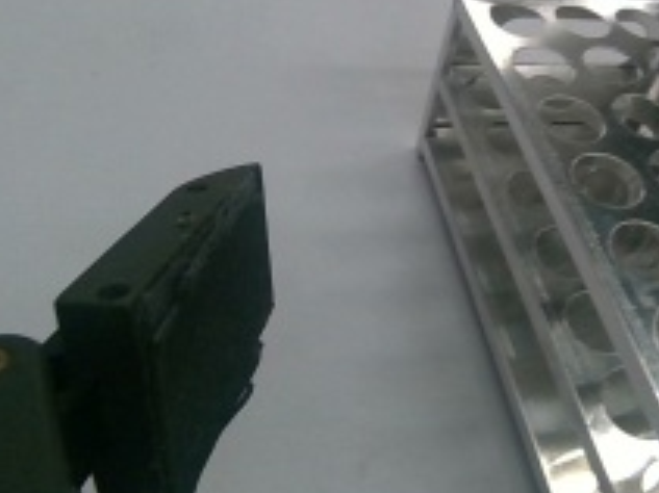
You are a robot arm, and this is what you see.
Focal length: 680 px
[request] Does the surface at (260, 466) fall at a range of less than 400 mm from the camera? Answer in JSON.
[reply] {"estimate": true}
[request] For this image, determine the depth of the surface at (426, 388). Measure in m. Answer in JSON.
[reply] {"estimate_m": 0.205}
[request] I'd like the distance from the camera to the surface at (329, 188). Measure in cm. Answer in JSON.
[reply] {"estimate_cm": 25.1}
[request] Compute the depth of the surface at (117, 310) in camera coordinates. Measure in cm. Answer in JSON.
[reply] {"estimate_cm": 6.7}
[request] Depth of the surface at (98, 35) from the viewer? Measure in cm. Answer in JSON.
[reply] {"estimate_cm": 29.2}
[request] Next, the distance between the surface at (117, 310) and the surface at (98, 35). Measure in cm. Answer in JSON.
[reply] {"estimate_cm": 25.3}
